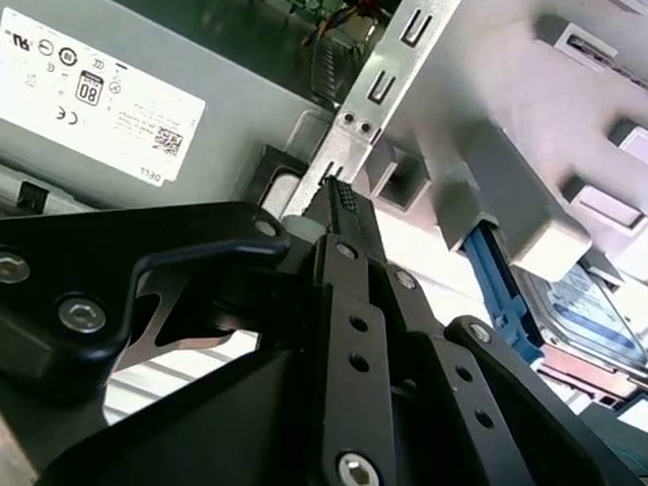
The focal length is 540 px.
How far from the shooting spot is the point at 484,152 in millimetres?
349

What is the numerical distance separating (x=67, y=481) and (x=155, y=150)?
0.570 feet

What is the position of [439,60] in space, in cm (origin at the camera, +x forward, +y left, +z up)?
(34.3, -7.3, 11.5)

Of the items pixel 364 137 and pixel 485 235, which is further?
pixel 485 235

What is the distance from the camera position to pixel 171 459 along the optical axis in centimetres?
6.3

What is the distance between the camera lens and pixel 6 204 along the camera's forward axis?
0.214 meters

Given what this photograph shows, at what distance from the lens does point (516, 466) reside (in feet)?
0.251

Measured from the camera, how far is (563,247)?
25.0 centimetres

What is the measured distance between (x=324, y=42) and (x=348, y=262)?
0.662ft

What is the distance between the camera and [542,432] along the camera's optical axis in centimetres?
9.7

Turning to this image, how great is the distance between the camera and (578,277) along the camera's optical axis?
0.357 m

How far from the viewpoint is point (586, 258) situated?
38.5 centimetres

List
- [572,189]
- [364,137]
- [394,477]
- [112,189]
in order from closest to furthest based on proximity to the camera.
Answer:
[394,477] → [364,137] → [112,189] → [572,189]

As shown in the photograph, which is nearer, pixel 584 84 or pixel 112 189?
pixel 112 189

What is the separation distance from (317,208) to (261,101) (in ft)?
0.219

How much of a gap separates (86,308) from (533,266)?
225 millimetres

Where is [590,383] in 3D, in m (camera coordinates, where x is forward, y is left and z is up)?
(0.280, -0.137, -0.073)

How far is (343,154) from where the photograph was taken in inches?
7.86

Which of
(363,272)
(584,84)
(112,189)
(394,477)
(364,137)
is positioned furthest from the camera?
(584,84)

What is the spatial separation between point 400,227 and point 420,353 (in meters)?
0.315

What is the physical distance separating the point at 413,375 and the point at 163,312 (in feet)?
0.156

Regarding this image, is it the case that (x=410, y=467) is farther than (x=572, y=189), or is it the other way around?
(x=572, y=189)

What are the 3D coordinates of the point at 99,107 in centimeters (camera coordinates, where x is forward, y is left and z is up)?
(20.3, 8.6, 5.2)
